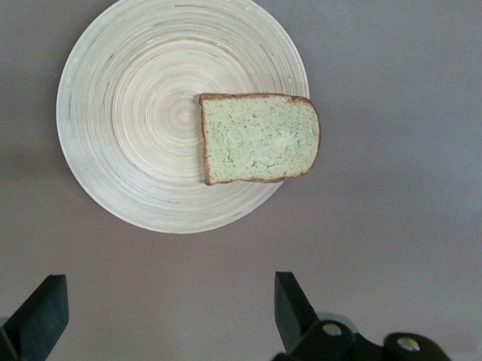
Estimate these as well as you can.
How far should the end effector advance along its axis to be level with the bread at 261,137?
About 10.7 in along the axis.
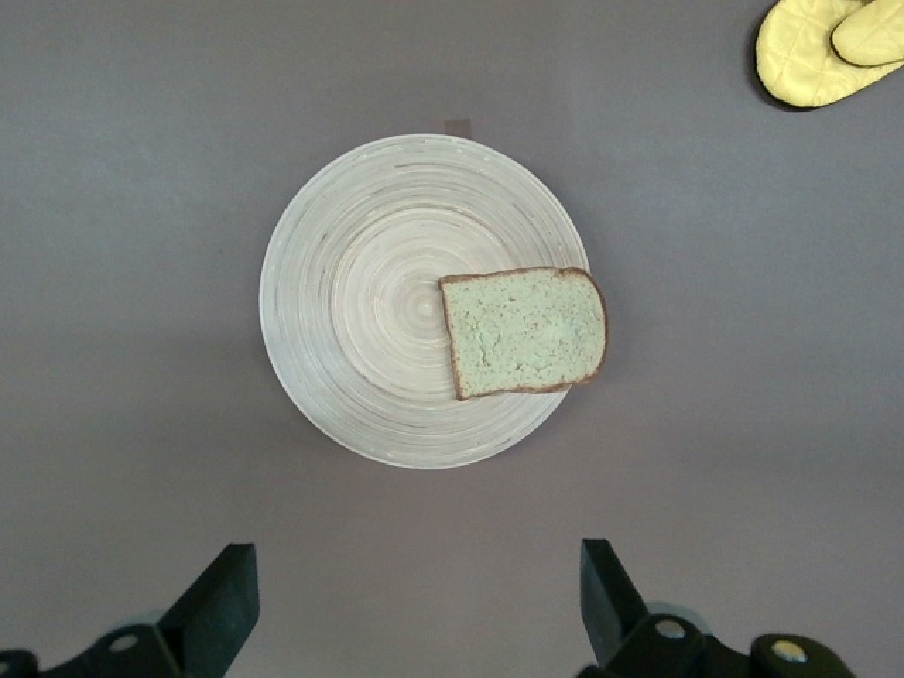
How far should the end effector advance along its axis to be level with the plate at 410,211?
About 13.9 in along the axis.
